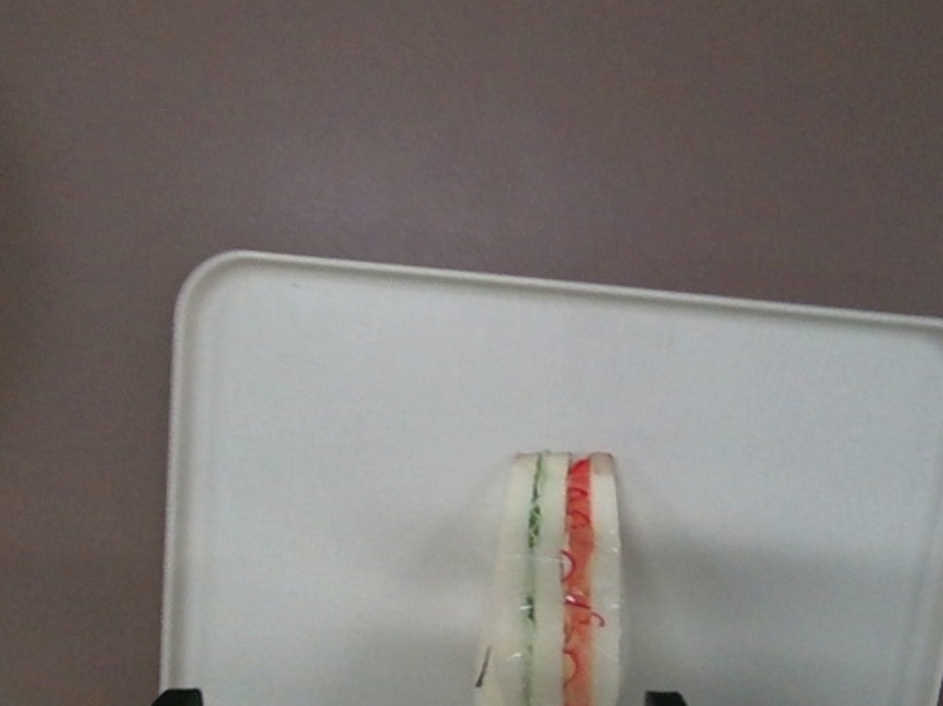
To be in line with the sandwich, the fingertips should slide 4.2 cm right.
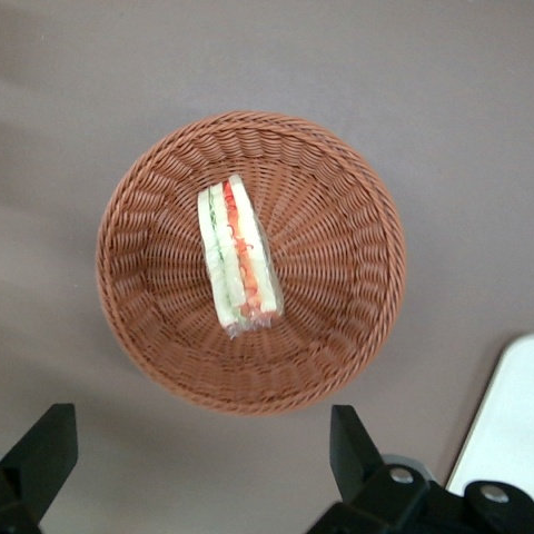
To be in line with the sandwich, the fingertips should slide 1.4 cm right.
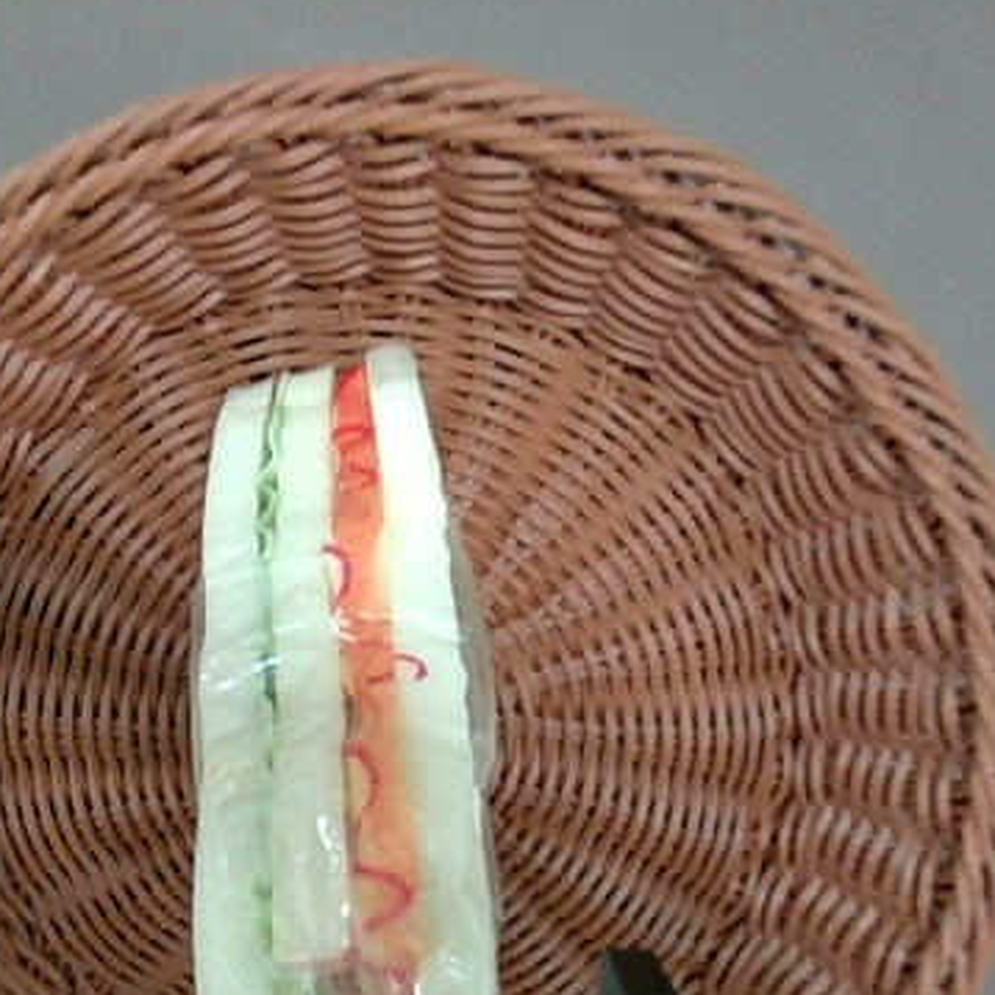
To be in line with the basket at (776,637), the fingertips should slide 11.7 cm right.
